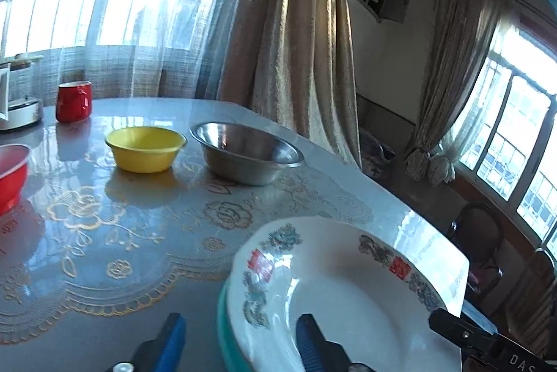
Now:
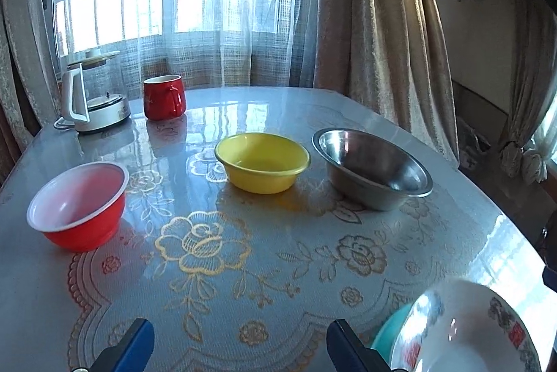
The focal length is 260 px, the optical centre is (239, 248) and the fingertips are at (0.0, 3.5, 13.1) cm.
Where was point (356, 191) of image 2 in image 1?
[228, 169]
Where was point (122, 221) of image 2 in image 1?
[23, 195]
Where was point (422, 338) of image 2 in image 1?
[274, 259]
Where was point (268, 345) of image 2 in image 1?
[131, 278]
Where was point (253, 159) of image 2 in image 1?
[137, 145]
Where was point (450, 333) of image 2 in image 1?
[315, 265]
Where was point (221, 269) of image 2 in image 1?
[98, 225]
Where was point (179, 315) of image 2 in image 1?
[58, 259]
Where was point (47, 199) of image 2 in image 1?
out of view
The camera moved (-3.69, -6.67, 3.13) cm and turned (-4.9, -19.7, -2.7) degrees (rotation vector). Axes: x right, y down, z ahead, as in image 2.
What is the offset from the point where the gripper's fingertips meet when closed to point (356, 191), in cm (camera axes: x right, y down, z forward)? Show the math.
Same point in image 1: (228, 169)
Lens distortion: large, but it has little effect on this depth
Corrected for the turn = (228, 169) rotated by (4.9, 19.7, 2.7) degrees = (326, 141)
Parallax in y = 141 - 191 = -50 px
Pixels from centre = 141 - 248 = -107 px
Depth = (focal length · move down - pixels from centre · move ahead) / parallax = (260 · (-6.67) - (-107) · 3.13) / (-50) = (-1734.2 - (-334.91)) / (-50) = -1399.29 / (-50) = 28.0 cm
Right of the camera ≈ 13.9 cm
Down from the camera ≈ -6.7 cm
Offset = (right, down, depth) - fingertips = (13.9, -6.7, 28.0) - (0.0, 3.5, 13.1) = (13.9, -10.2, 14.9) cm
Would the fingertips close on that exact spot? no
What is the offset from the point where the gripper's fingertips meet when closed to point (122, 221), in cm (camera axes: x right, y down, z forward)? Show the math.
Same point in image 1: (23, 195)
Lens distortion: too large to triangulate
Depth by eye ≈ 26.5 cm
Right of the camera ≈ -12.8 cm
Down from the camera ≈ -3.0 cm
Offset = (right, down, depth) - fingertips = (-12.8, -3.0, 26.5) - (0.0, 3.5, 13.1) = (-12.8, -6.5, 13.4) cm
Would the fingertips close on that exact spot? no
